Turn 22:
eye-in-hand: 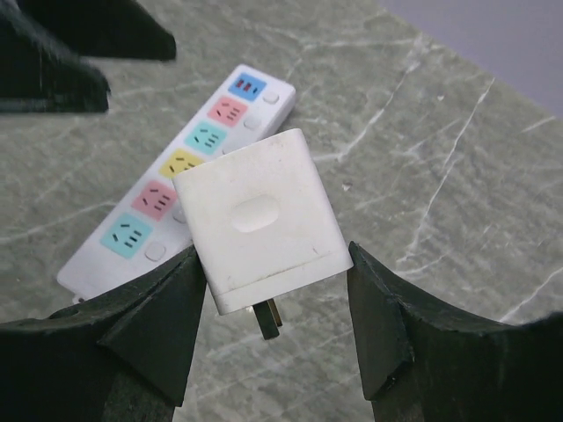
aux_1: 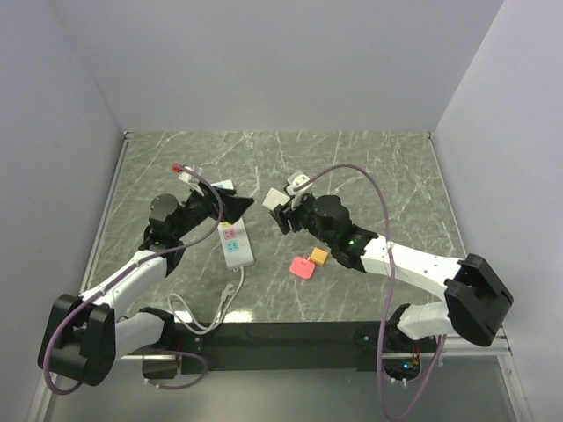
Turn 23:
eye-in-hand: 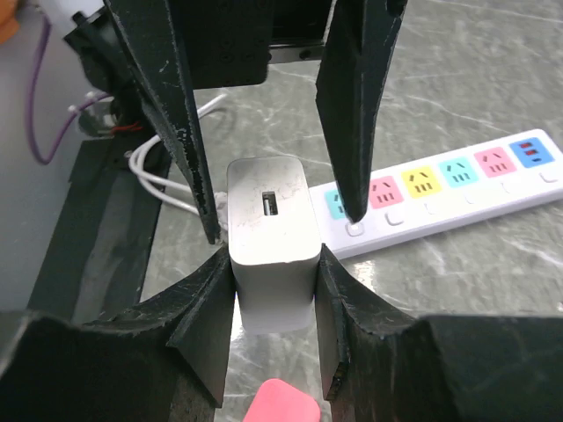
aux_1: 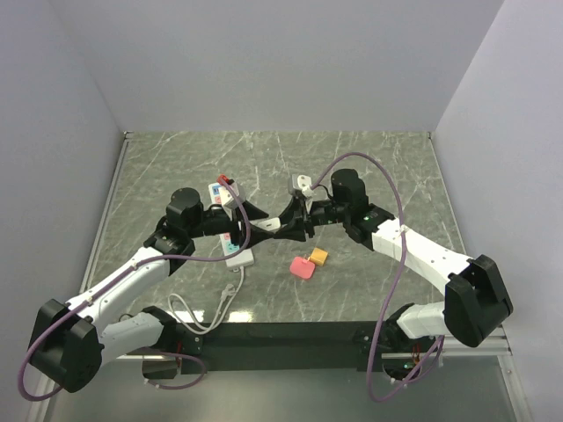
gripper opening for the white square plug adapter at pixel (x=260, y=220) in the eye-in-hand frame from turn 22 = 5.2 centimetres
